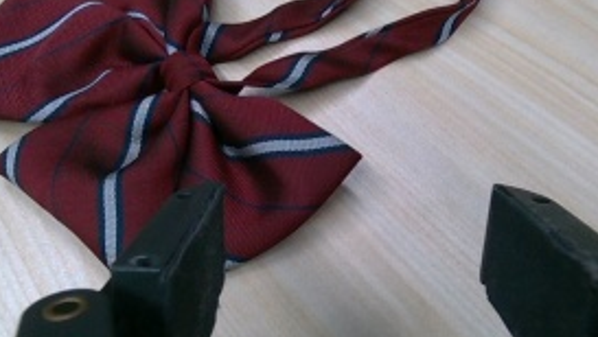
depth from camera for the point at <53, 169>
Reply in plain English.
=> The photo places the point at <53, 169> at a depth of 150 millimetres.
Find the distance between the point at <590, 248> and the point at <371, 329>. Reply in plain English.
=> The distance of the point at <590, 248> from the point at <371, 329> is about 74 millimetres.
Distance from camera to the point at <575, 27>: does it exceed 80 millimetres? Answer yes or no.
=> yes
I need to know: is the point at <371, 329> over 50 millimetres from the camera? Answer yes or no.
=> yes
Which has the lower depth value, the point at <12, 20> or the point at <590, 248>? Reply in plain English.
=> In the depth comparison of the point at <12, 20> and the point at <590, 248>, the closer one is the point at <590, 248>.
